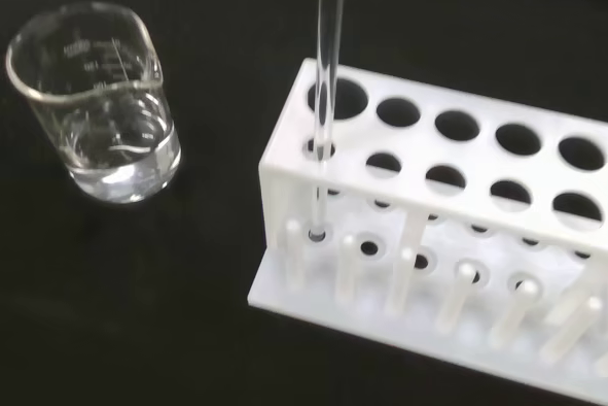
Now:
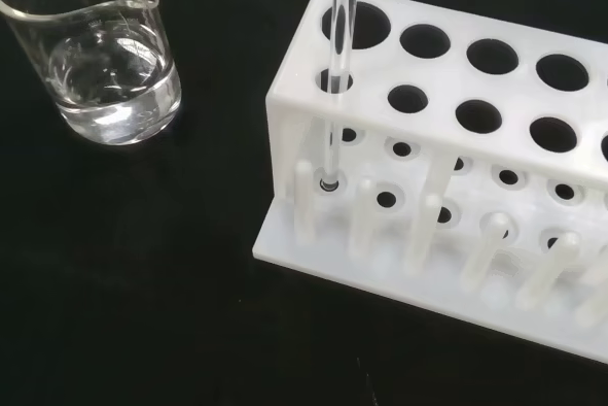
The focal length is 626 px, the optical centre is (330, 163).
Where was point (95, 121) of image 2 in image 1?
[101, 181]
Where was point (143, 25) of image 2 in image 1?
[147, 94]
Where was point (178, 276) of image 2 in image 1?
[179, 324]
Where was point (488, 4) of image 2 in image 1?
[458, 64]
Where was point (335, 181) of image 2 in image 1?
[322, 232]
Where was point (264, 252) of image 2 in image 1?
[258, 300]
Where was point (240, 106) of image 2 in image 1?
[234, 163]
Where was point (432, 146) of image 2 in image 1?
[406, 206]
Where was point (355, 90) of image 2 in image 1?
[337, 157]
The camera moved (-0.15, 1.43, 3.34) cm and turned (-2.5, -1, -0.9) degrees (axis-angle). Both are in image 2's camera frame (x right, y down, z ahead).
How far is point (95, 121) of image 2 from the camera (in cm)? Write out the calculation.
Same point in image 1: (101, 181)
Lens distortion: small
With the camera's turn undone = (101, 181) rotated by (2.5, 1, 0.9) degrees = (113, 150)
Disparity in y = 150 − 121 = 29 px
Pixels from centre = 150 − 163 = -13 px
Depth = (focal length × move down − pixels from centre × move ahead) ÷ disparity = (626 × 1.43 − (-13) × 3.34) ÷ 29 = (895.18 − (-43.42)) ÷ 29 = 938.6 ÷ 29 = 32.4 cm
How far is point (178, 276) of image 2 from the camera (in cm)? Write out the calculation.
Same point in image 1: (179, 324)
Lens distortion: small
With the camera's turn undone = (179, 324) rotated by (2.5, 1, 0.9) degrees = (190, 292)
Disparity in y = 292 − 276 = 16 px
Pixels from centre = 292 − 163 = 129 px
Depth = (focal length × move down − pixels from centre × move ahead) ÷ disparity = (626 × 1.43 − 129 × 3.34) ÷ 16 = (895.18 − 430.86) ÷ 16 = 464.32 ÷ 16 = 29.0 cm
